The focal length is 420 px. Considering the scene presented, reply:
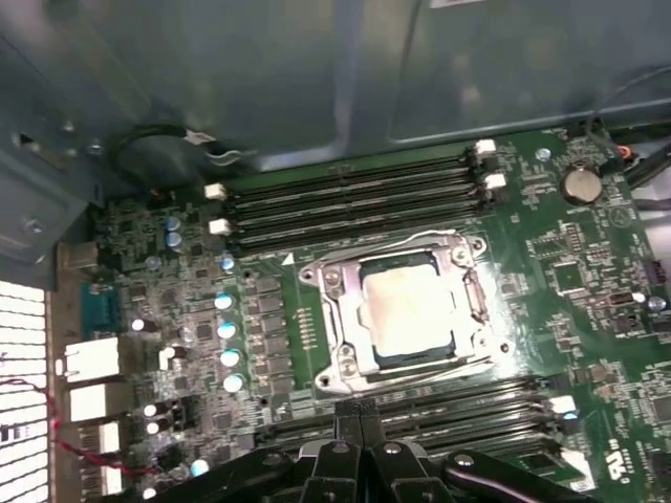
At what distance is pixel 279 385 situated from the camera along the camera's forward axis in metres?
0.20

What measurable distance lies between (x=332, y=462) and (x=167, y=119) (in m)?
0.15

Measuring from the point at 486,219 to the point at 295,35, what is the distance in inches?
5.61

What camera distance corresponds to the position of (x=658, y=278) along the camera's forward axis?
0.22 m

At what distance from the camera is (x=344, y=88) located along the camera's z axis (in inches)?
7.13

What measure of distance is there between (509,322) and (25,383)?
0.732 ft

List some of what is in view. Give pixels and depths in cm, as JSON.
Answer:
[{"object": "cpu cover", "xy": [403, 307], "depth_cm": 21.2}]

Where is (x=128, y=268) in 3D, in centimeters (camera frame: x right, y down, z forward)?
(-11.1, 0.7, 22.5)

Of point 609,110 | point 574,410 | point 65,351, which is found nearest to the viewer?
point 65,351

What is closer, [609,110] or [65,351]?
[65,351]

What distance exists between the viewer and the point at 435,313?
21.1 cm

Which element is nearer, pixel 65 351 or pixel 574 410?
pixel 65 351

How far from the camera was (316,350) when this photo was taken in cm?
21.5

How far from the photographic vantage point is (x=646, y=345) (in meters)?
0.22

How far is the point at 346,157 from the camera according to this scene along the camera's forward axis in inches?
9.42

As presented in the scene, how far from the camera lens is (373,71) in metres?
0.17

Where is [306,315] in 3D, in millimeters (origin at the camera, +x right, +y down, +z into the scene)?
(-14, 32, 219)

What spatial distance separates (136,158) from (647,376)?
10.98 inches
